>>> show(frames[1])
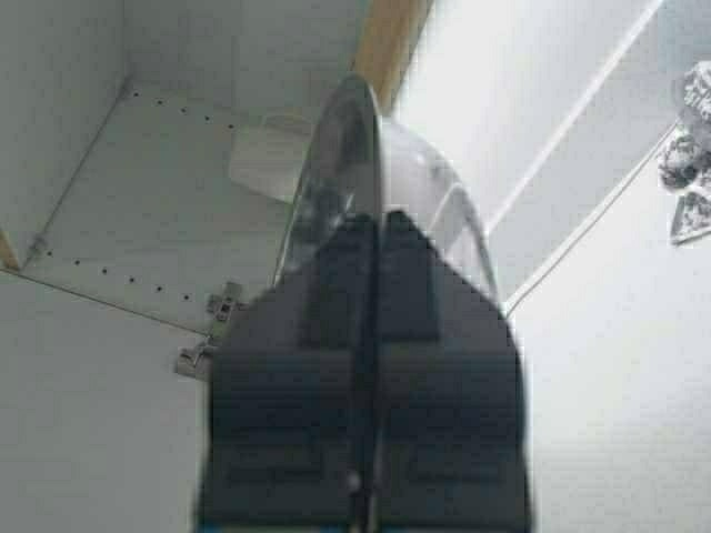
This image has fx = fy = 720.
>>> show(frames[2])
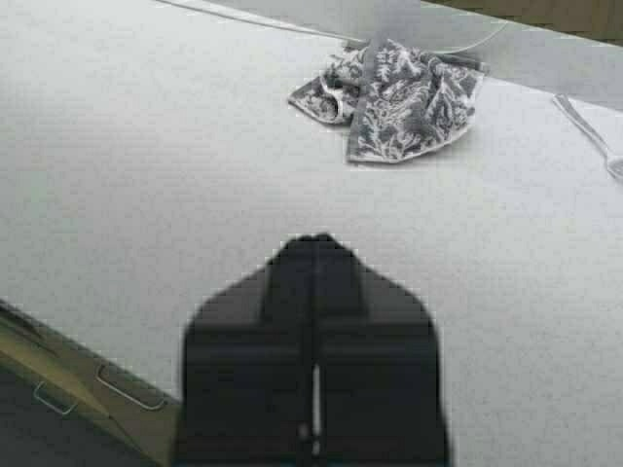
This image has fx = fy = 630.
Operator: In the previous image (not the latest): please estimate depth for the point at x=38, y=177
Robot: 66.9 cm
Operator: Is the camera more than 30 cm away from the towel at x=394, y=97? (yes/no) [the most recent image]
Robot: yes
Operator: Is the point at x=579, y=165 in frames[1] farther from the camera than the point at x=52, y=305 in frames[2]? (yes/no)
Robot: yes
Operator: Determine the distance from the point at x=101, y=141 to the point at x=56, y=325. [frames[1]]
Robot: 20.7 cm
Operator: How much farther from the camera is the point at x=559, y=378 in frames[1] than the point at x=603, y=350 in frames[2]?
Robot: 18.7 cm
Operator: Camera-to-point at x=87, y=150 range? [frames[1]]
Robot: 76.0 cm
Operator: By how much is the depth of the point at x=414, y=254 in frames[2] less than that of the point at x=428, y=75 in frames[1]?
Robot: 14.4 cm
